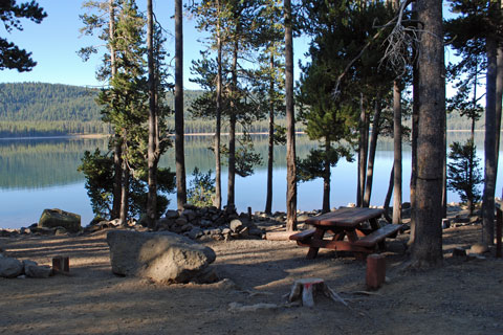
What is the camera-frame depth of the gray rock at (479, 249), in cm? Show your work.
Opposite edges: (470, 248), (488, 248)
Actual size across the line of sight: about 35.0 cm
Apparent size = 488 - 470 = 18 px
Focal length: about 410 px
Depth = focal length * actual size / apparent size = 410 * 35.0 / 18 = 797.2 cm
